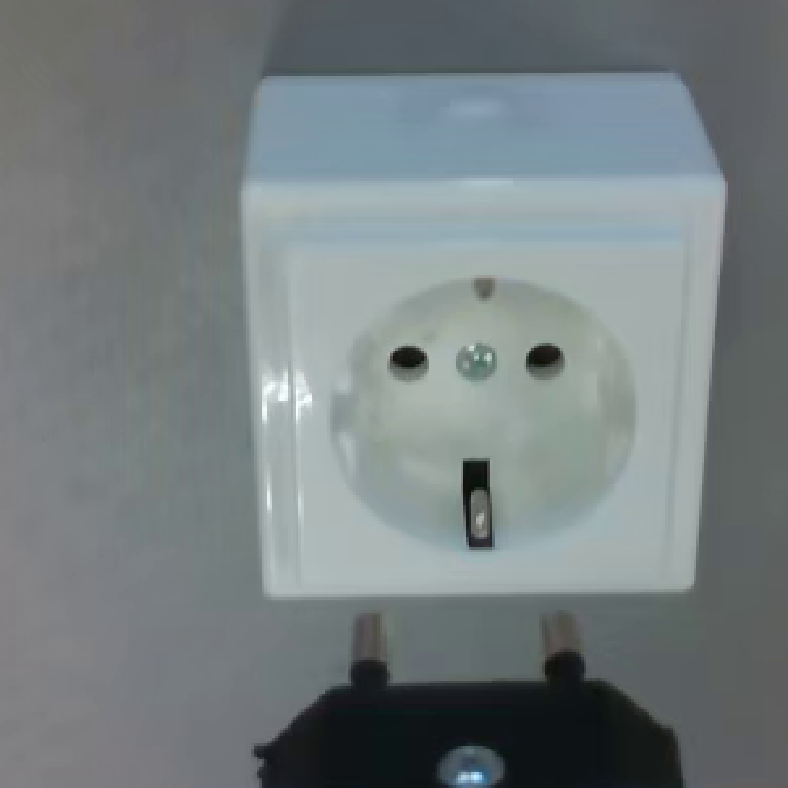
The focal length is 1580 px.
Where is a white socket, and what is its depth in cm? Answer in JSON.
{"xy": [485, 255], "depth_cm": 19.6}
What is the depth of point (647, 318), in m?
0.202
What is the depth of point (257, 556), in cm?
27.3
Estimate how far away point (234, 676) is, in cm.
28.4
